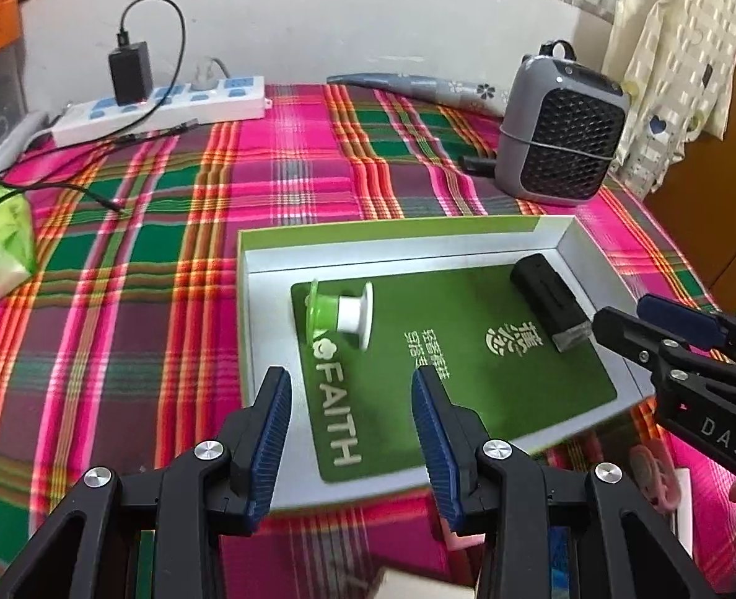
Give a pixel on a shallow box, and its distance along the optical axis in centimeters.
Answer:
[257,254], 21.2 centimeters

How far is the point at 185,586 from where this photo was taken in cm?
4.1

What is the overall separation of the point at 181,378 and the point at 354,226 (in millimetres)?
126

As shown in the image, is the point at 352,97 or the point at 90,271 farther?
the point at 352,97

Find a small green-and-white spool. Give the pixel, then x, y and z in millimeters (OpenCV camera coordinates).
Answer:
(341, 313), at (-13, 7, 183)

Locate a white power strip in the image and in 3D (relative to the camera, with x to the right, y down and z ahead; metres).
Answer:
(164, 108), at (-0.208, -0.194, 0.316)

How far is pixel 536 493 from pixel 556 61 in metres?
0.295

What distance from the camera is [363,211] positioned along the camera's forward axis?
0.275 m

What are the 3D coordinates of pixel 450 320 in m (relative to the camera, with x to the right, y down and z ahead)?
(0.048, 0.013, 0.220)

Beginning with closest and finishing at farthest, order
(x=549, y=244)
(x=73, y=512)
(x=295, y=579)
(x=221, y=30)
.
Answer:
(x=73, y=512)
(x=295, y=579)
(x=549, y=244)
(x=221, y=30)

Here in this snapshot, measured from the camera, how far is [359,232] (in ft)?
0.716

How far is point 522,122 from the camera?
0.853 ft

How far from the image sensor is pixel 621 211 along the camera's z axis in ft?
1.141

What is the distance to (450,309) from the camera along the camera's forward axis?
8.88 inches

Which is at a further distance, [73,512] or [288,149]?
[288,149]

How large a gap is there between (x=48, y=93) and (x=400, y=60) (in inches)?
23.16

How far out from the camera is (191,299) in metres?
0.206

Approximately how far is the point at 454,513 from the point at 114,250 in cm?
25.6

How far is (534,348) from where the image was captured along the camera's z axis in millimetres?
215

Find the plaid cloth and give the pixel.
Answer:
[152, 291]

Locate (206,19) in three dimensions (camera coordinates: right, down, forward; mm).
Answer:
(-228, -400, 403)
